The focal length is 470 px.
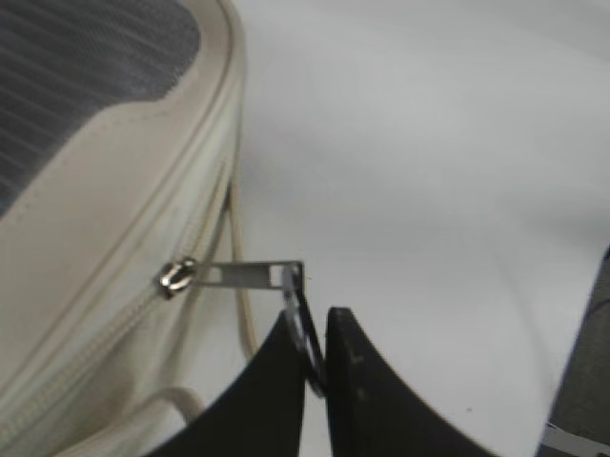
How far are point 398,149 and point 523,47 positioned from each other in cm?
12.9

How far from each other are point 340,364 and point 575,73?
1.039ft

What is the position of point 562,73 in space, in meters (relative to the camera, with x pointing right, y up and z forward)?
(0.173, 0.096, 0.320)

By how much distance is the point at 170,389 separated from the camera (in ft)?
0.72

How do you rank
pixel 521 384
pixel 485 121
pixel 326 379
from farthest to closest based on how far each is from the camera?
pixel 485 121 > pixel 521 384 > pixel 326 379

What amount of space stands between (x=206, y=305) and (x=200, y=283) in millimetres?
12

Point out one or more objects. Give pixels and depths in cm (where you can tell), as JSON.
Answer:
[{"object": "cream zipper track", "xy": [115, 325]}, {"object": "cream strap", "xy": [243, 305], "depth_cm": 23.8}, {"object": "silver zipper slider", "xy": [176, 276]}]

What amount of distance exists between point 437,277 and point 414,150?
0.08 metres

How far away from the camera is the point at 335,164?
27.8 centimetres

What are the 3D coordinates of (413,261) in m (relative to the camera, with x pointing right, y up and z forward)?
(0.057, -0.025, 0.255)

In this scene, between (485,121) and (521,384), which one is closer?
(521,384)

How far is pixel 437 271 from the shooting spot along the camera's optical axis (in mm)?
253

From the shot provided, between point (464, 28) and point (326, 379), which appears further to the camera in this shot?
point (464, 28)

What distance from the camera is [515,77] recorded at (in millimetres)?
316

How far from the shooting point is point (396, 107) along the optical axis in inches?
11.79

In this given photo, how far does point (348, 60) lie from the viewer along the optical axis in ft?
1.03

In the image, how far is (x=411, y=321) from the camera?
9.47 inches

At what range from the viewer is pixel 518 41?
1.083ft
